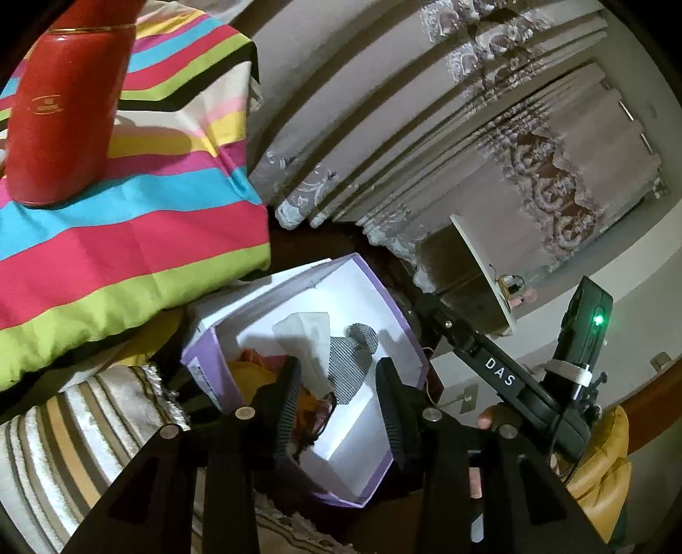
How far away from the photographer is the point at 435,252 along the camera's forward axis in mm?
1698

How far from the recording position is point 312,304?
464mm

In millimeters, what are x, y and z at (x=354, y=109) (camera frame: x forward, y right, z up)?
(693, 58, 588)

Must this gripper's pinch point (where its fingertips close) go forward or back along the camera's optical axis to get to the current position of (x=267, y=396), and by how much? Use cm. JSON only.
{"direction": "back", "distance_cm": 3.7}

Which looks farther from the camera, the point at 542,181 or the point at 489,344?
the point at 542,181

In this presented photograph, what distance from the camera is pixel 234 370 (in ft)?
0.856

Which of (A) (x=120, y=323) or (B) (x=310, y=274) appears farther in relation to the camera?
(B) (x=310, y=274)

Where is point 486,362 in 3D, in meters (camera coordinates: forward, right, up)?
(0.128, 0.085, -0.040)

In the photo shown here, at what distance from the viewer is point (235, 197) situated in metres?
0.304

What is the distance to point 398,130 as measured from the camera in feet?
2.682

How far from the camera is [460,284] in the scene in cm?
164.7

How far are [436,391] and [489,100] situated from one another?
1656 millimetres

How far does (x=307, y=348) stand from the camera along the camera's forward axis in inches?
14.94

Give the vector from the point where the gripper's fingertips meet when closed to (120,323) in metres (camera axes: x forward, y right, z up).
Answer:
(0.029, -0.176, 0.010)

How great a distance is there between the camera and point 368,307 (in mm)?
460

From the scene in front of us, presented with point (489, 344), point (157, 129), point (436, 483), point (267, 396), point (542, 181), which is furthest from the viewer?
point (542, 181)

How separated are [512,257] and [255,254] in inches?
64.52

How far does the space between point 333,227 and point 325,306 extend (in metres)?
1.299

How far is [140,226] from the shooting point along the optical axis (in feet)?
0.642

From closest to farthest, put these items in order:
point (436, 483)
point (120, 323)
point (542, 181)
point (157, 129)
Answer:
point (436, 483), point (120, 323), point (157, 129), point (542, 181)

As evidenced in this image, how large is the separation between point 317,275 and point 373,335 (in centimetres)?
15.1

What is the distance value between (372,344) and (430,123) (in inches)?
38.45

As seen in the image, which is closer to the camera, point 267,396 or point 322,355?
point 267,396

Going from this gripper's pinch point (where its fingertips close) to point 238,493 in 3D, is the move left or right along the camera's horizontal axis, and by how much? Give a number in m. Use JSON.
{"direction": "left", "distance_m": 0.024}

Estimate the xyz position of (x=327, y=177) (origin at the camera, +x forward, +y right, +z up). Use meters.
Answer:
(0.995, -0.039, 0.467)

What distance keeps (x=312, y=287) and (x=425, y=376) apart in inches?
10.04

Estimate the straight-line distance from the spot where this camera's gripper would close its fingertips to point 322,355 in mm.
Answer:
267
